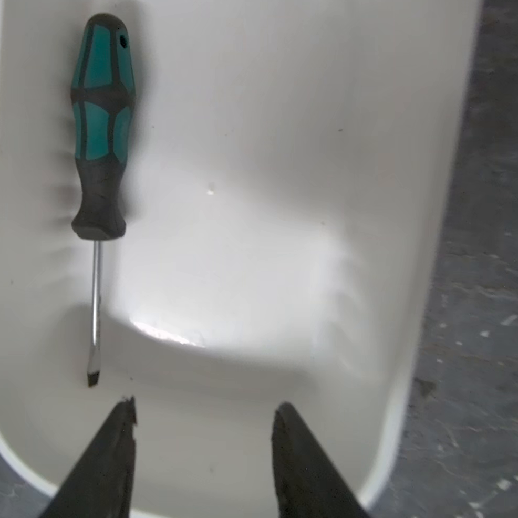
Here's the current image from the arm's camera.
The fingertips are 0.101m off the work surface.
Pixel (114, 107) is 0.028m above the work surface.
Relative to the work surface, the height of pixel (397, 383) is 0.067m.
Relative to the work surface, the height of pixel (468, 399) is 0.000m.
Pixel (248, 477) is 0.031m above the work surface.
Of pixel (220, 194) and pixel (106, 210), pixel (220, 194) is lower.
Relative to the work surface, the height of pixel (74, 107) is 0.028m.
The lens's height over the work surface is 0.189m.
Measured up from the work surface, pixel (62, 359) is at 0.023m.
